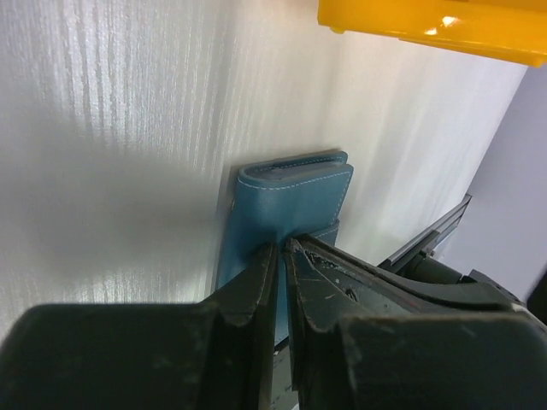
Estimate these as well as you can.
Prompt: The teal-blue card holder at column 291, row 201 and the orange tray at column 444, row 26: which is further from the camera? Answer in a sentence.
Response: Ranking the teal-blue card holder at column 291, row 201 and the orange tray at column 444, row 26 by depth, the farther comes out as the teal-blue card holder.

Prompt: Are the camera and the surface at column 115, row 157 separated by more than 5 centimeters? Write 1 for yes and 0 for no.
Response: 1

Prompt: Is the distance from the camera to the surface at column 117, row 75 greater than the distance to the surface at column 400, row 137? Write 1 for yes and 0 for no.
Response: 0

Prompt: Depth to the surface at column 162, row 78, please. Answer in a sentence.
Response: Along the camera's viewing axis, the surface at column 162, row 78 is 9.3 centimeters out.

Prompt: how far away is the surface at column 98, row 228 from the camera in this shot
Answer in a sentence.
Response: In this image, the depth of the surface at column 98, row 228 is roughly 9.9 centimeters.

